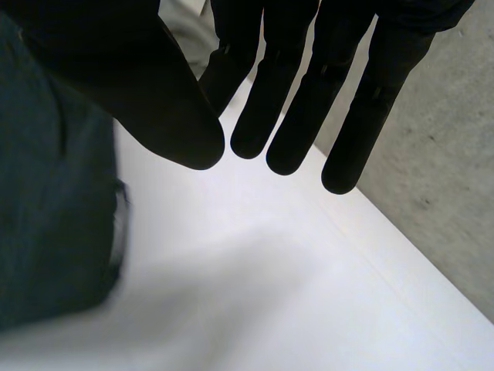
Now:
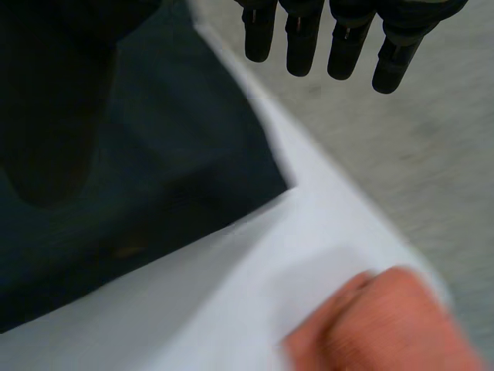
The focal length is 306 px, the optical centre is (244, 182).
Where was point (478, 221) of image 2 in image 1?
out of view
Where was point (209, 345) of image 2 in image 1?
out of view
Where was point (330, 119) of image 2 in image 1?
[442, 234]
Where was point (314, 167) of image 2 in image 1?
[429, 289]
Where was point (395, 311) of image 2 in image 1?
out of view
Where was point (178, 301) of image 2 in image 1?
out of view
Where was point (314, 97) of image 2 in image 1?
[422, 210]
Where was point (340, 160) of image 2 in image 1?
[456, 277]
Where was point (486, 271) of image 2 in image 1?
out of view
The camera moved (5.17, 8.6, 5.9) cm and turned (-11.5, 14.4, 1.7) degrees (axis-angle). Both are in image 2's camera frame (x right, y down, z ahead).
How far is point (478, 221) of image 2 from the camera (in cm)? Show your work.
In image 1: out of view, so can't triangulate
Estimated depth ~ 51.3 cm
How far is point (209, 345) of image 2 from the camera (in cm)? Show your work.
In image 1: out of view, so can't triangulate
Estimated depth ~ 21.5 cm
